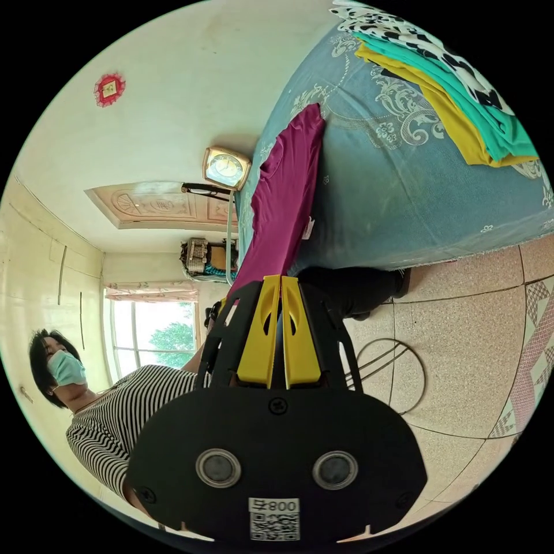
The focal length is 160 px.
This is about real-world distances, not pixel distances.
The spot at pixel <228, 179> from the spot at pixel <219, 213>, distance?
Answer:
Roughly 36.3in in a straight line.
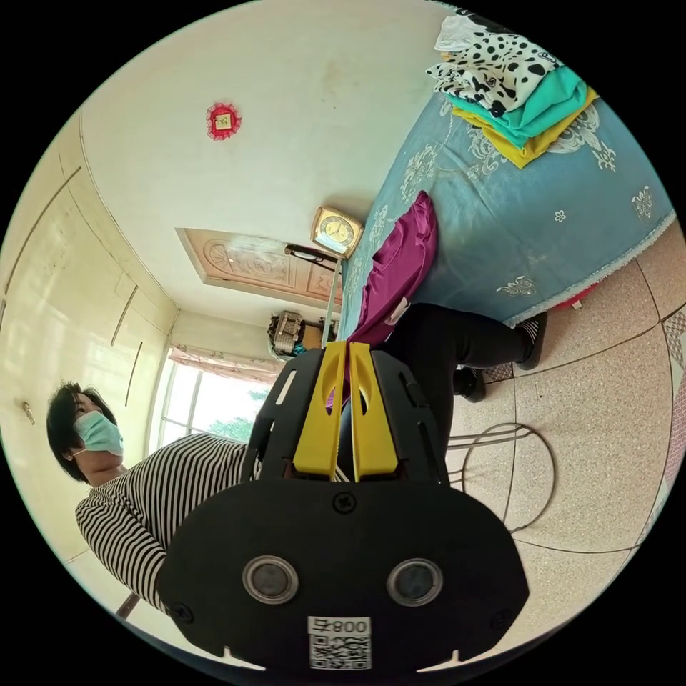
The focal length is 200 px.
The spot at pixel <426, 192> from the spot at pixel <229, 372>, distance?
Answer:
Roughly 142.5in in a straight line.
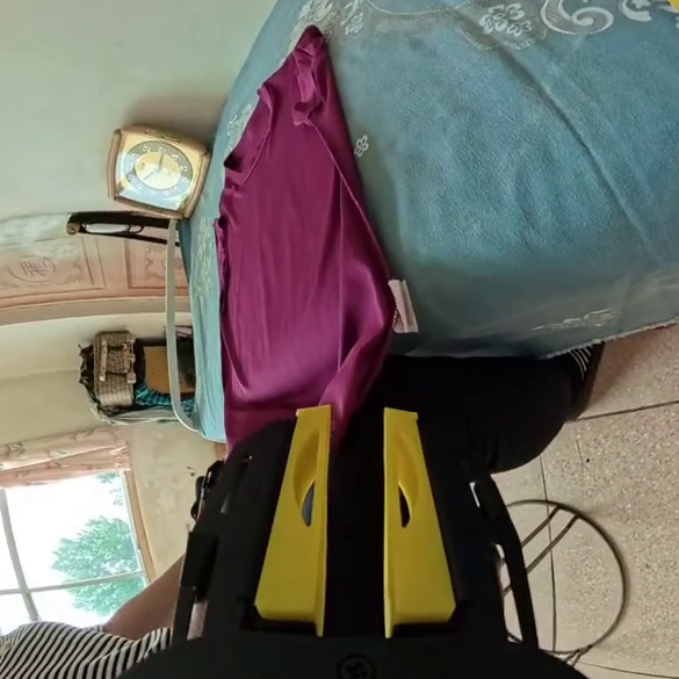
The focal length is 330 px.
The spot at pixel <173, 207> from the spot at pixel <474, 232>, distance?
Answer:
Roughly 56.9in in a straight line.
